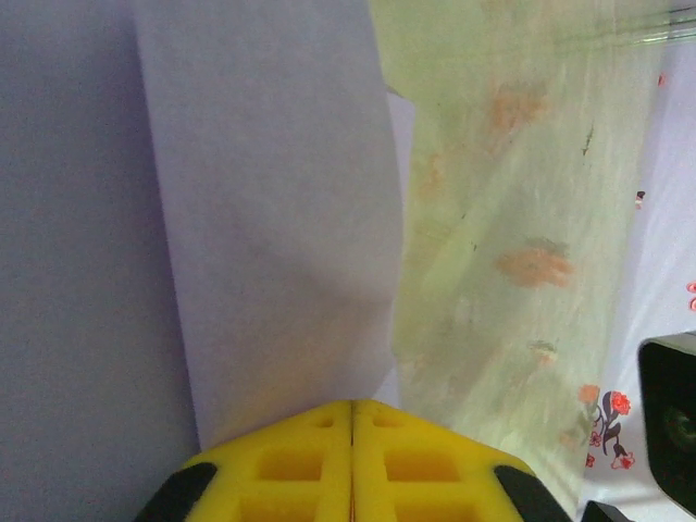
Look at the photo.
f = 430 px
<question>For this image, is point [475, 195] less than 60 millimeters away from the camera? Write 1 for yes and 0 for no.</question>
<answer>0</answer>
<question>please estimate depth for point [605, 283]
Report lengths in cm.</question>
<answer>44.1 centimeters or so.</answer>
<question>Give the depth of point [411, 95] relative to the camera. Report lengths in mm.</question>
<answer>Depth: 106 millimeters.</answer>
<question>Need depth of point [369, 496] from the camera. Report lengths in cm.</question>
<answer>5.6 centimeters.</answer>
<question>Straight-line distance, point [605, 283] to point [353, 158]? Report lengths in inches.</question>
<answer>That's roughly 17.6 inches.</answer>
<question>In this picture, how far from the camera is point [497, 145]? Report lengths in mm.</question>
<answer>Somewhere near 156 millimeters.</answer>
